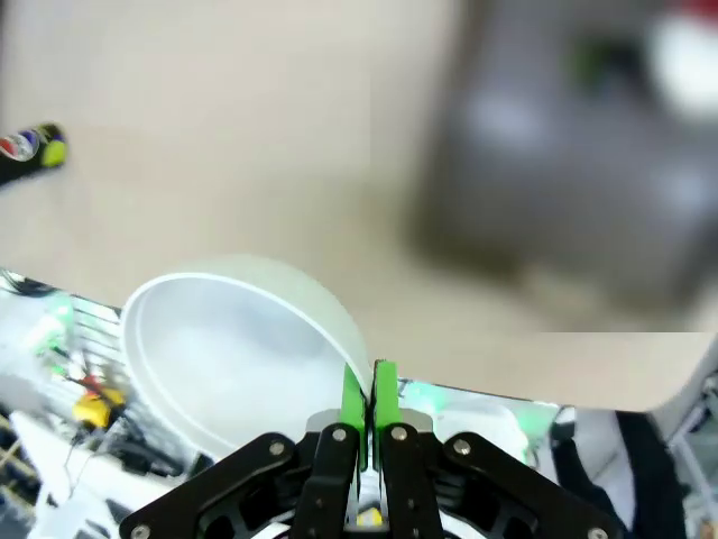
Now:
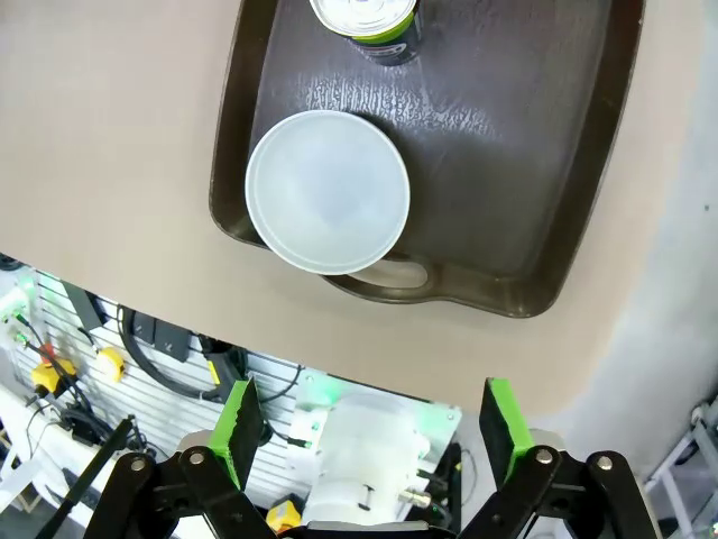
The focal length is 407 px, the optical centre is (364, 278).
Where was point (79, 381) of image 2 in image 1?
[127, 409]
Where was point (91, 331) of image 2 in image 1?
hidden
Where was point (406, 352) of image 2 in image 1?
[563, 365]
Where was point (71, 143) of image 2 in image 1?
[163, 153]
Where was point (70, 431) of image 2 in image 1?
[119, 463]
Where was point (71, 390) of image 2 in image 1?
[119, 420]
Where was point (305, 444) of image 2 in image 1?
hidden
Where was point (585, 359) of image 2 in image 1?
[695, 356]
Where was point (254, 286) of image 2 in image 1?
[421, 316]
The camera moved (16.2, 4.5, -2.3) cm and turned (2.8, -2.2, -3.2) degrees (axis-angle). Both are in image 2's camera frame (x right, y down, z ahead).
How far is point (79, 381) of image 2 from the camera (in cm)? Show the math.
Match in image 1: (127, 409)
Lens distortion: too large to triangulate
Estimated depth ≈ 72.1 cm
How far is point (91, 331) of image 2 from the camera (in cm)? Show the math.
Match in image 1: hidden, so can't triangulate
Estimated depth ≈ 64.4 cm
